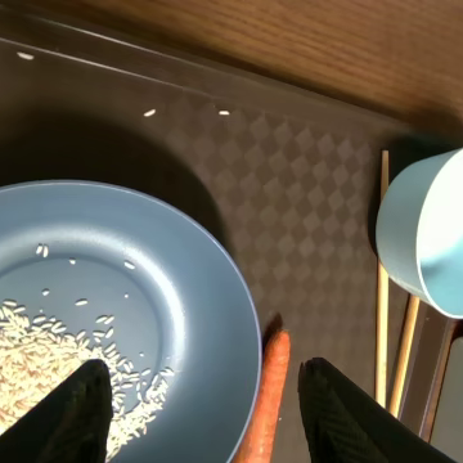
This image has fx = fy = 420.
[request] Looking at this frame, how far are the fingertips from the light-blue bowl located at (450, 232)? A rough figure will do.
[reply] about 12in
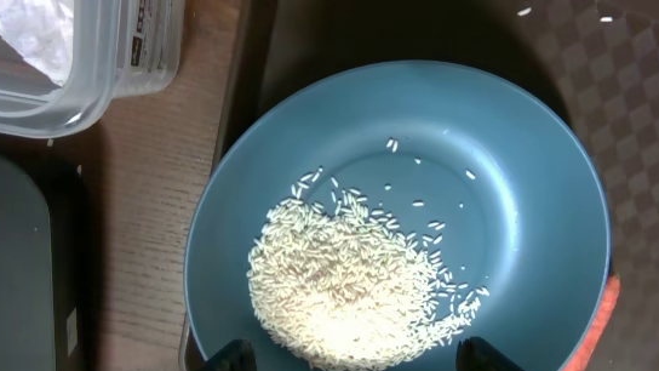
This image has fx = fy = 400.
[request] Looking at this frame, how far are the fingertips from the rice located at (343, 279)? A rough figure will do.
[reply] about 5in
